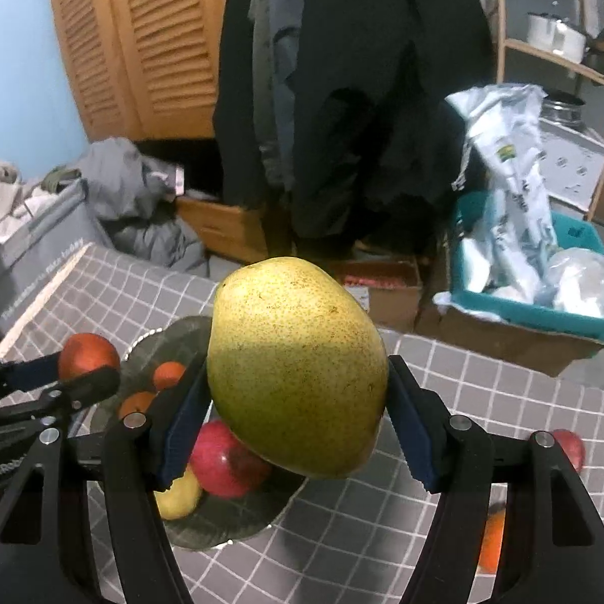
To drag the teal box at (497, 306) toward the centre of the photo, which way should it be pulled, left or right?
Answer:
left
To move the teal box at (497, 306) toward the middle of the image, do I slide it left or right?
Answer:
left
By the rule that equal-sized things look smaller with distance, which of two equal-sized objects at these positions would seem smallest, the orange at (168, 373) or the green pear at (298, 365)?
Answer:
the orange
